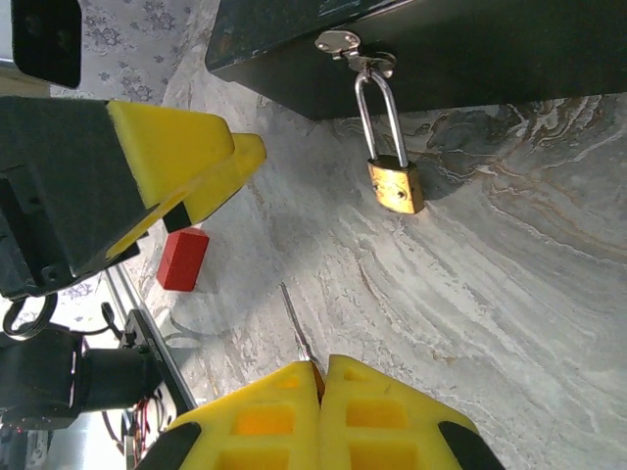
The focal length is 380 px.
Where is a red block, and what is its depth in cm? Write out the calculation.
Position in the image: (183, 258)
Endpoints: (163, 253), (201, 265)
Size in the image = √((201 - 163)² + (265 - 253)²) = 40 px
True size ≈ 3.9 cm
Distance from the camera = focal length × true size / size in the image = 380 × 3.9 / 40 = 37.0 cm
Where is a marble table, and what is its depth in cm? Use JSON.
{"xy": [490, 313], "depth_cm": 16.6}
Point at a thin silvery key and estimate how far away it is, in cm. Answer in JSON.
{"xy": [299, 332], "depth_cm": 25.1}
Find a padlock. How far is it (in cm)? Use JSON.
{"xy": [397, 185], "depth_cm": 19.1}
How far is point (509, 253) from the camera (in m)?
0.165
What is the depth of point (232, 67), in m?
0.213
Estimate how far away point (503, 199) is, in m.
0.172
